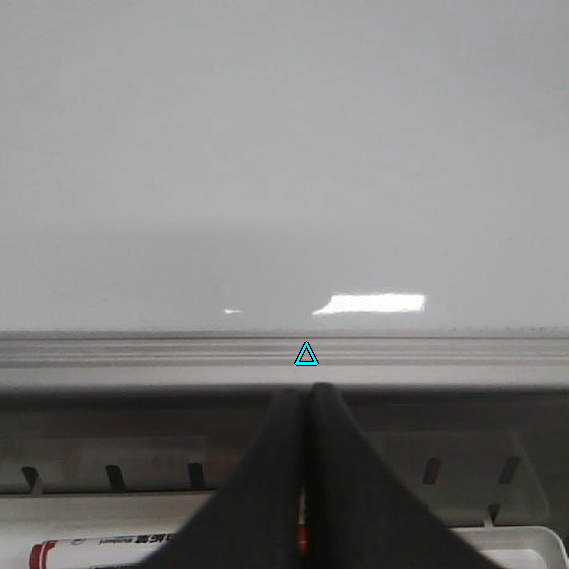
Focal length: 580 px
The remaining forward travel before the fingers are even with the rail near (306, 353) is 0.068m.
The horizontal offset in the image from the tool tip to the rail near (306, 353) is 0.001m to the left.
